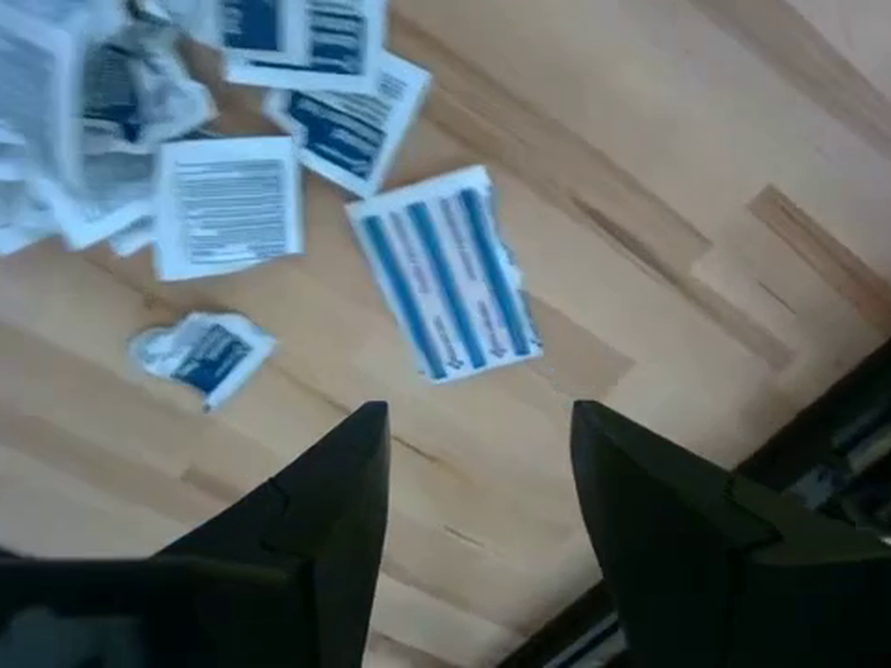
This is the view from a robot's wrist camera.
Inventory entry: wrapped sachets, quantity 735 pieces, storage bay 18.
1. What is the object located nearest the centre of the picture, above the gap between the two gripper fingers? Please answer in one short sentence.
It is a flat white packet with blue stripes.
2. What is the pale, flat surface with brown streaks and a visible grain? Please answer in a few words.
A wooden tabletop
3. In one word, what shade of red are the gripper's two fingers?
Black
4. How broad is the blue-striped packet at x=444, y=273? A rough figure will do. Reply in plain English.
Approximately 5 cm.
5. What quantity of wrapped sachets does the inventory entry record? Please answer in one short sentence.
The entry records 735 pieces.
